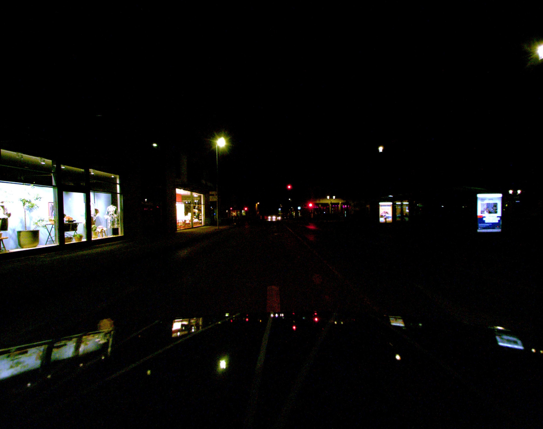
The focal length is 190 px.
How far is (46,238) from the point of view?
7.59 metres

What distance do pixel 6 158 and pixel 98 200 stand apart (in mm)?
3397

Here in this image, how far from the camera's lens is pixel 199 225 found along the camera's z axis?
20886 mm

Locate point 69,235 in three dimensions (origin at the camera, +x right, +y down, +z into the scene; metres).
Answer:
(-8.98, 0.82, 8.43)

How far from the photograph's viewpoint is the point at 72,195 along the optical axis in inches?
307

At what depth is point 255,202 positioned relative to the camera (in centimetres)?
6420

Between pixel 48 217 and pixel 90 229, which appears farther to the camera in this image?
pixel 90 229

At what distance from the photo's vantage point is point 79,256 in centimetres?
715

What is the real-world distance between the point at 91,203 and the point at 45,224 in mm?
2043

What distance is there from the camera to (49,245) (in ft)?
25.3

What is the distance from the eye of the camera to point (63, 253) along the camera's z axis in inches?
293

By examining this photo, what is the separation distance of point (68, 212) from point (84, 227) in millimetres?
888

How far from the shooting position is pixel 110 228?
9846 mm

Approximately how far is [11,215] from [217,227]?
48.1 feet

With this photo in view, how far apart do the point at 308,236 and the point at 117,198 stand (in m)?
11.8

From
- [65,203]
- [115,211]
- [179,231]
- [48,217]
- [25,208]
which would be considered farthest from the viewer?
[179,231]

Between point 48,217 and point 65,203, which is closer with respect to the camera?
point 48,217

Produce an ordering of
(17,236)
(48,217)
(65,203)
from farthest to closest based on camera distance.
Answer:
(65,203), (48,217), (17,236)

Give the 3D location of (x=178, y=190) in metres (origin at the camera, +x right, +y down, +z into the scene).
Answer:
(-8.40, -2.34, 17.06)

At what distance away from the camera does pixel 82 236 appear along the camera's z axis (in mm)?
8986

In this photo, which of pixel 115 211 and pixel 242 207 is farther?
pixel 242 207

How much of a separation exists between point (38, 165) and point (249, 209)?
148 ft

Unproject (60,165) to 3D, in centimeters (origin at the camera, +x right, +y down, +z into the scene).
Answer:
(-824, -198, 741)
